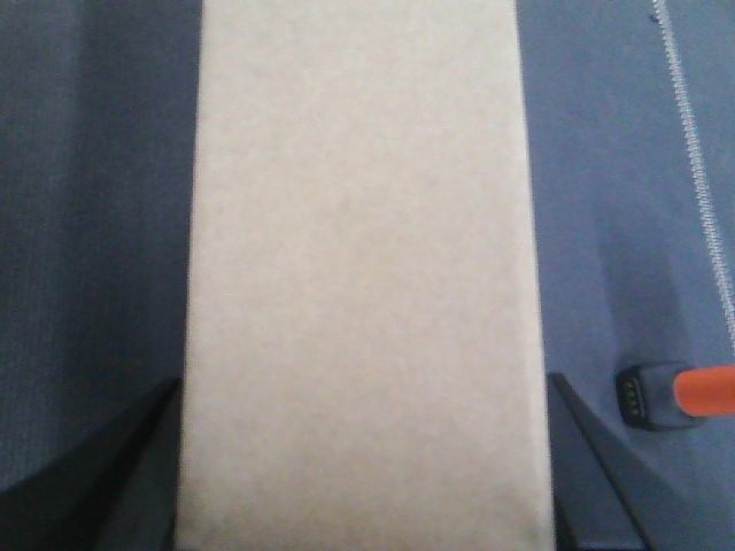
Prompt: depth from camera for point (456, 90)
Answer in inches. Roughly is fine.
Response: 3 inches

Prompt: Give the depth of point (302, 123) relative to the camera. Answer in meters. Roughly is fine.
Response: 0.08 meters

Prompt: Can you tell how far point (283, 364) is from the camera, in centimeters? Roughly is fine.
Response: 7 centimeters

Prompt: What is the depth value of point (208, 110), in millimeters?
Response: 82 millimeters

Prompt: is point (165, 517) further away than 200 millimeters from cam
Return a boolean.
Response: false

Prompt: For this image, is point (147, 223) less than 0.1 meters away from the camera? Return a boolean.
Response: false

